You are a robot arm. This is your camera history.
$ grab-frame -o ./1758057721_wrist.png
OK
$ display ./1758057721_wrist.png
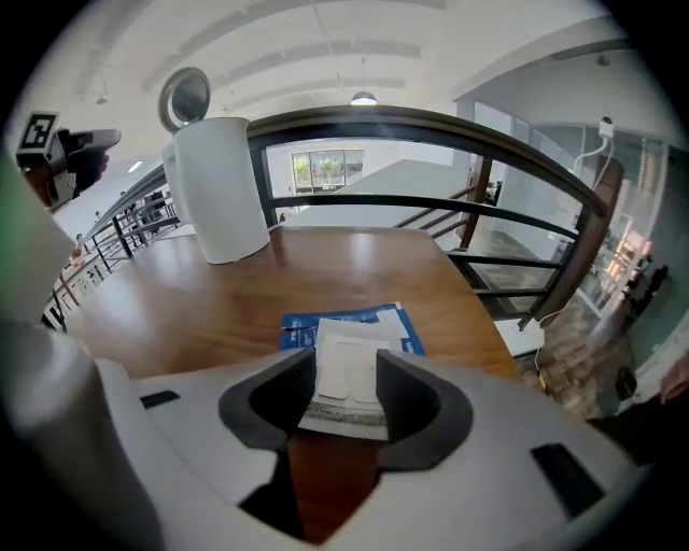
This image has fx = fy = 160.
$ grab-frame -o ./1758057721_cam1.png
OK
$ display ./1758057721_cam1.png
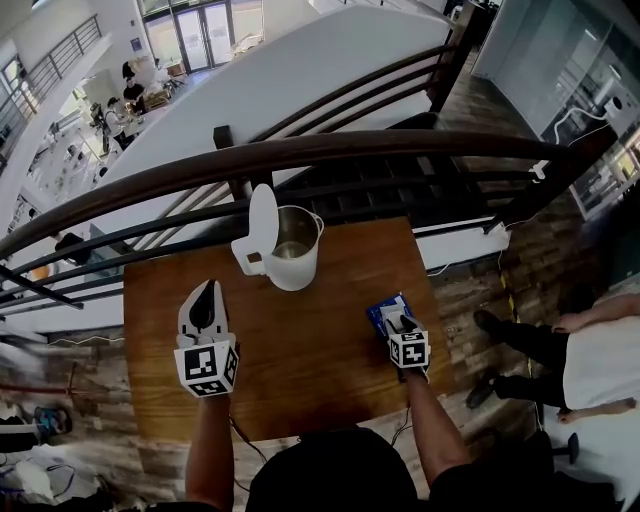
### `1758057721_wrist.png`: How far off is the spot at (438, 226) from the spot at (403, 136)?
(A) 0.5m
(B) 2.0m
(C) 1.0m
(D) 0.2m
(B) 2.0m

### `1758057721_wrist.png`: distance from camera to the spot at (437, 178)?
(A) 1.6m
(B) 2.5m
(A) 1.6m

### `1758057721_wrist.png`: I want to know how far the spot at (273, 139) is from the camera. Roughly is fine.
0.3m

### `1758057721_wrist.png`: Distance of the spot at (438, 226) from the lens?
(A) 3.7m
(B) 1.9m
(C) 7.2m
(B) 1.9m

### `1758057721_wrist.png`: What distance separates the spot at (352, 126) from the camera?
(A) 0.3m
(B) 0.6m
(A) 0.3m

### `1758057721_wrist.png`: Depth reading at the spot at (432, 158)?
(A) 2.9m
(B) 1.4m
(A) 2.9m

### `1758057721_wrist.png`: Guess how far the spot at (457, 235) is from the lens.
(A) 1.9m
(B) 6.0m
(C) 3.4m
(A) 1.9m

